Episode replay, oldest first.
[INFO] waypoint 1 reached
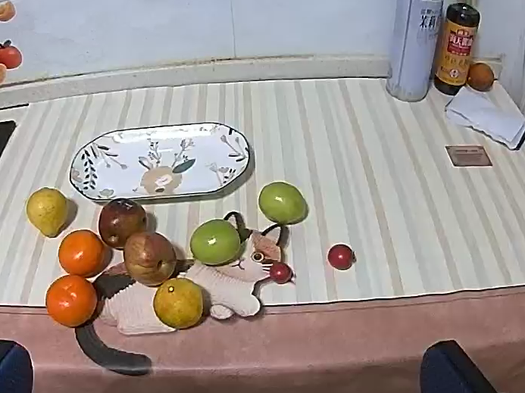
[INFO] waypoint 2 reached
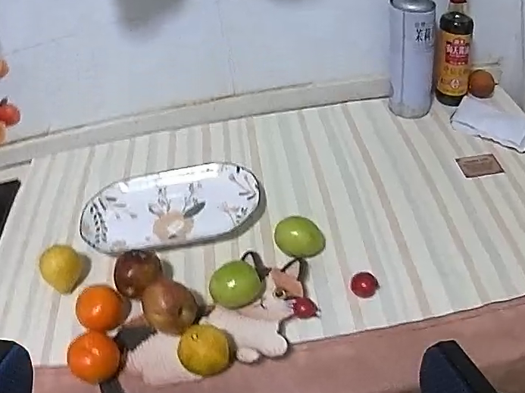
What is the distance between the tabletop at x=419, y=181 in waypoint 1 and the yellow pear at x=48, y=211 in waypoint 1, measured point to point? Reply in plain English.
~21.9 in

